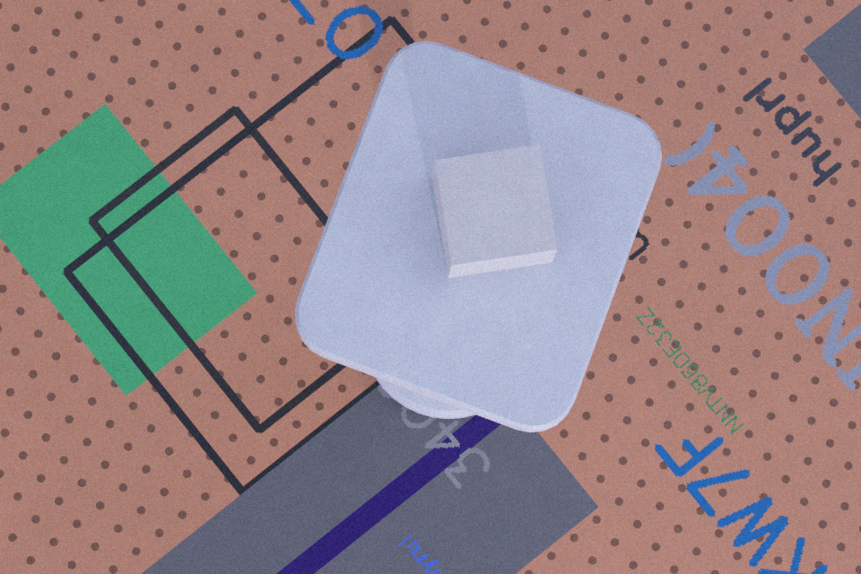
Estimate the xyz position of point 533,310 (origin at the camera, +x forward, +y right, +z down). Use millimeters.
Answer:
(989, 28, 6)

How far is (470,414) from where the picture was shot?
117.3 centimetres

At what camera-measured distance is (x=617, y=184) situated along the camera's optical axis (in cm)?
99.5

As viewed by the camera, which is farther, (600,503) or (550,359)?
(600,503)

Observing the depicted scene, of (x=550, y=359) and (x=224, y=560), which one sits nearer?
(x=550, y=359)

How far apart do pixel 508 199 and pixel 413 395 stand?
210 mm

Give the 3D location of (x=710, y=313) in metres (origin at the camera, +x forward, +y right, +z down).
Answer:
(1.188, 0.092, 0.009)

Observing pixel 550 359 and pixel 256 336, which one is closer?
pixel 550 359

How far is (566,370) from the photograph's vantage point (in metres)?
0.987

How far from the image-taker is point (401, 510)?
3.851 ft

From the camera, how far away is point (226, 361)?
117.9 centimetres

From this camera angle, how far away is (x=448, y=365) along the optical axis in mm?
986

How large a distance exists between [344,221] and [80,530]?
221mm

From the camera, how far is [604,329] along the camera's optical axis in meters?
1.185

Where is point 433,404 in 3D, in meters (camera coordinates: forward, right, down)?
(1.171, 0.001, 0.038)

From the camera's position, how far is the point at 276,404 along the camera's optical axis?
1.177m

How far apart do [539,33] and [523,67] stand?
13mm

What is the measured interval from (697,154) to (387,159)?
22.5 centimetres

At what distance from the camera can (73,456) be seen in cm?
117.2
